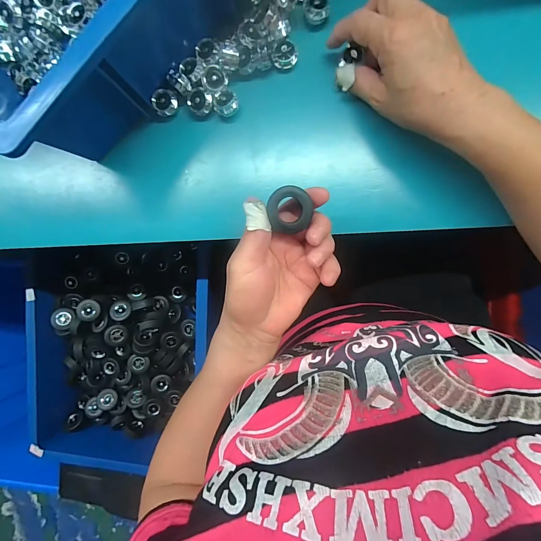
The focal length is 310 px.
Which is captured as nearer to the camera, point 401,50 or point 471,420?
point 471,420

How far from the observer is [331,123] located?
311mm

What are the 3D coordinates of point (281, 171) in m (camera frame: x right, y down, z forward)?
(0.011, -0.101, 0.315)

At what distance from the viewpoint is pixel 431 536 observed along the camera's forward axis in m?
0.13

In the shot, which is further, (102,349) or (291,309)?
(102,349)

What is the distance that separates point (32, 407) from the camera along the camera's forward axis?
1.713 feet

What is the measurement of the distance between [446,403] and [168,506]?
23.8 cm

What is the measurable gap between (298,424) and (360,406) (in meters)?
0.04

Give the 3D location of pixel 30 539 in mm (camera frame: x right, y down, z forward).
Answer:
(-978, 1096, 1260)

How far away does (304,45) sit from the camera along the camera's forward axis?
1.016 ft

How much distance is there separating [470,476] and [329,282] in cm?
14.2

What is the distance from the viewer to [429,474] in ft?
0.50

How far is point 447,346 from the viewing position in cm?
22.6

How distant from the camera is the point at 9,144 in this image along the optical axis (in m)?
0.22

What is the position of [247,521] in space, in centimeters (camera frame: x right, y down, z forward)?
(-1.3, 13.8, 17.0)

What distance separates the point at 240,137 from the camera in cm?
31.7

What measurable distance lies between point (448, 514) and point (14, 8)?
52.5 cm

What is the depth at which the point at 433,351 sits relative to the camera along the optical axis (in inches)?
8.91

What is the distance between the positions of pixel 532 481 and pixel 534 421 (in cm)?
3.8

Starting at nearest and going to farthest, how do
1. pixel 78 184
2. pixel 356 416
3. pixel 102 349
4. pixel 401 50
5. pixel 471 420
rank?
pixel 471 420 < pixel 356 416 < pixel 401 50 < pixel 78 184 < pixel 102 349

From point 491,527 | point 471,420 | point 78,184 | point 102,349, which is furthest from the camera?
point 102,349

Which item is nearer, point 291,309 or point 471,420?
point 471,420

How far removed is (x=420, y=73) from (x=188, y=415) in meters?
0.35
